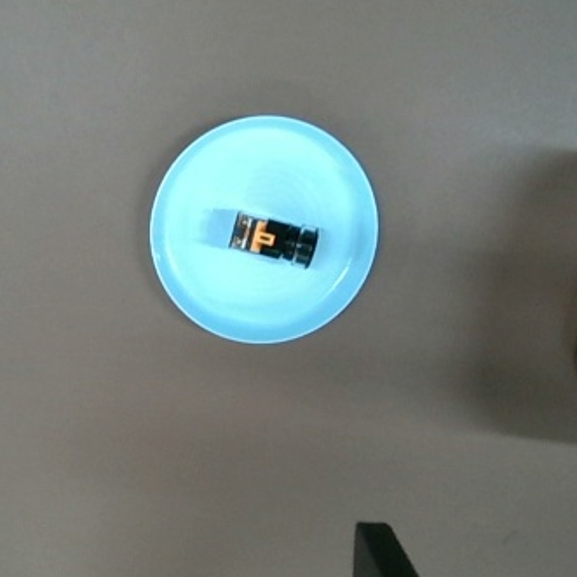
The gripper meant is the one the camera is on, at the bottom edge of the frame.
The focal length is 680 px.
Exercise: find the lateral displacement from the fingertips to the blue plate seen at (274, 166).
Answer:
7.3 centimeters to the right
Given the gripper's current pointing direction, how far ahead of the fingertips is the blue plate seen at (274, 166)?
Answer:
40.2 centimeters
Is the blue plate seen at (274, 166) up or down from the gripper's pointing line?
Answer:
up
